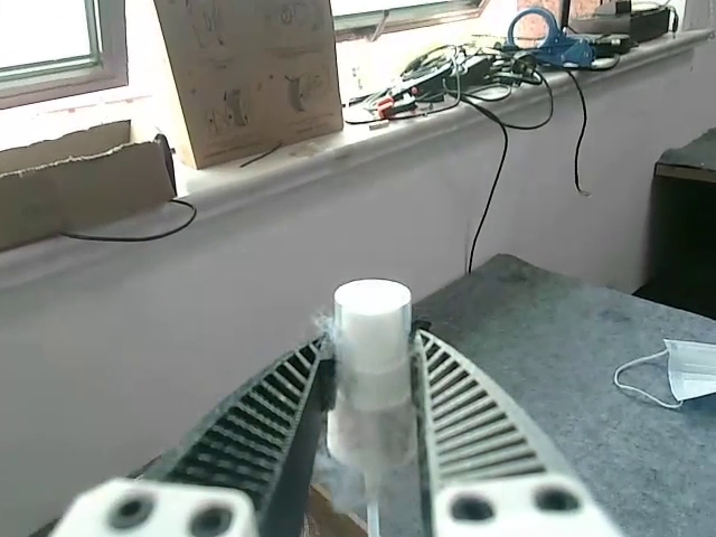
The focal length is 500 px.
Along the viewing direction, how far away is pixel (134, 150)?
37.6 centimetres

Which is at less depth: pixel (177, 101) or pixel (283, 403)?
pixel (283, 403)

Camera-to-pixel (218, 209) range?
47.4 centimetres

